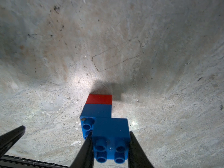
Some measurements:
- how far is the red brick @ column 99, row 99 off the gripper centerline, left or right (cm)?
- Probably 1.2cm left.
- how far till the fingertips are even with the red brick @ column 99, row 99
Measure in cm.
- Approx. 3.6cm.
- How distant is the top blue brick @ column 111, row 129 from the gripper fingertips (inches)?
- It measures 0.6in.
